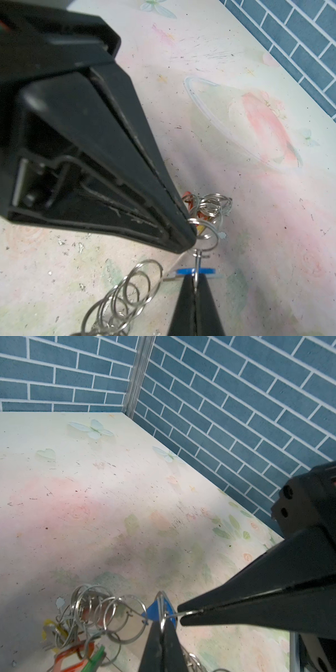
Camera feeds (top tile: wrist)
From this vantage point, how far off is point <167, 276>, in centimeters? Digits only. 21.8
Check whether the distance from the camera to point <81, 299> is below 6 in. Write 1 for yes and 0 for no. 0
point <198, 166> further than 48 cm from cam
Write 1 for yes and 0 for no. 0
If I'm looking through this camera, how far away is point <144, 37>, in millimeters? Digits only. 421
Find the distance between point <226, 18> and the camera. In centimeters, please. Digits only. 52.5
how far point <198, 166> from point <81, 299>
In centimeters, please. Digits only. 20.9
